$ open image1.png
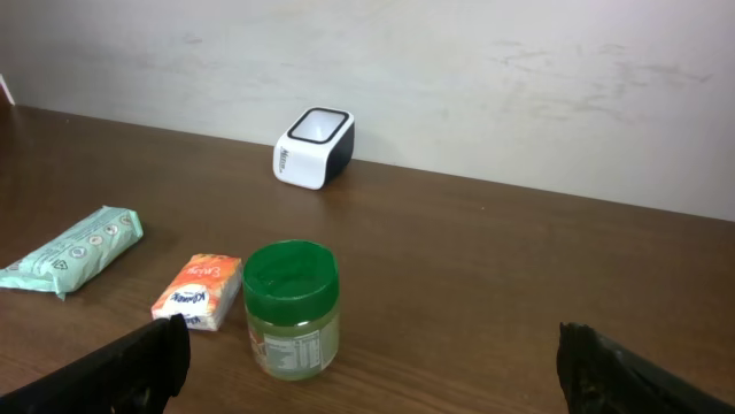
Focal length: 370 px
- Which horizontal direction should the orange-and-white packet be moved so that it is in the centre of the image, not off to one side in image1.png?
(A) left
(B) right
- (B)
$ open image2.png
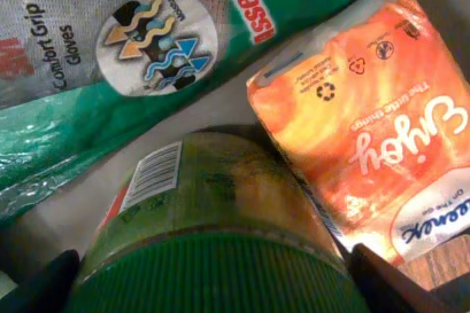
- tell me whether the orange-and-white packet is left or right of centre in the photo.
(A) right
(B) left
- (A)
